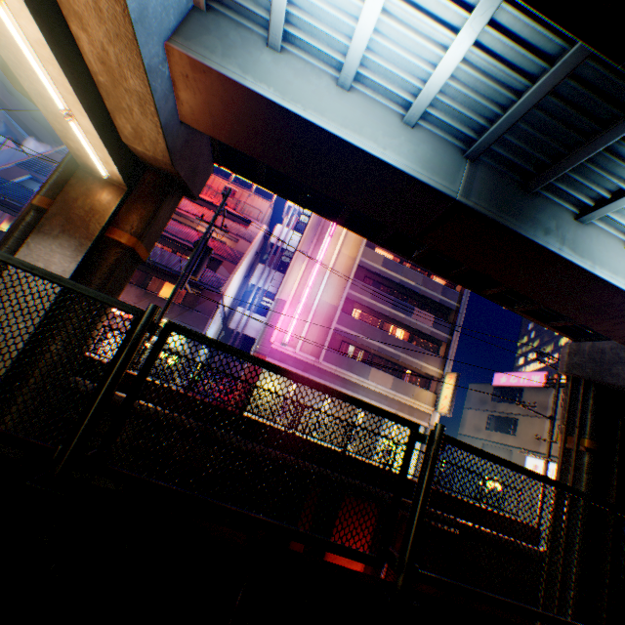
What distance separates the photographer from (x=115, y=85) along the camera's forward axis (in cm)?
691

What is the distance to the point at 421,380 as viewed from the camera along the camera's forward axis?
27375 millimetres

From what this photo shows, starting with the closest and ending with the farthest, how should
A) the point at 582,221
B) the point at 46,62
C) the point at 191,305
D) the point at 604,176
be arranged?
the point at 46,62 → the point at 604,176 → the point at 582,221 → the point at 191,305

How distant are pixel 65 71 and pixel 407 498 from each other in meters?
16.8

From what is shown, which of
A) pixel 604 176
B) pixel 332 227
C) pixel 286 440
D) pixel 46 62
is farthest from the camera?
pixel 332 227

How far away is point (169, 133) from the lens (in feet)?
26.4

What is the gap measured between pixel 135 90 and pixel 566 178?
33.8 feet

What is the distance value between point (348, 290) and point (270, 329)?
7.16 meters

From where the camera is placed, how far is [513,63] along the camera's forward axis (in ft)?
19.7

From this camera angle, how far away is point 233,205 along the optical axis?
104 ft

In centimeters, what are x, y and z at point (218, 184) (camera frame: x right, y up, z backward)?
(-956, 1303, -3170)

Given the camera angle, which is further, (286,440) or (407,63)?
(286,440)

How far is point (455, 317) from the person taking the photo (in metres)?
27.7

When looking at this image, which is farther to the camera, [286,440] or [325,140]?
[286,440]

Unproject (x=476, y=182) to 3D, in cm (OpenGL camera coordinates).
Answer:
(404, 322, -772)

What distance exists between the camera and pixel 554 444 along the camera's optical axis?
83.5 feet

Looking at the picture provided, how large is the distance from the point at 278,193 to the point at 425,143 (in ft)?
20.8

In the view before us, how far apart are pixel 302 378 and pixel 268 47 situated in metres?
7.92

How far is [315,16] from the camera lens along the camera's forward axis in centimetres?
648

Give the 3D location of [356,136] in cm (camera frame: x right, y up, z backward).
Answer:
(102, 403, -714)

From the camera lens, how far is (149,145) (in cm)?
852

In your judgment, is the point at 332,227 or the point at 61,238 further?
the point at 332,227

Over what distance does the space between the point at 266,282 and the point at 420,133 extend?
2302 centimetres
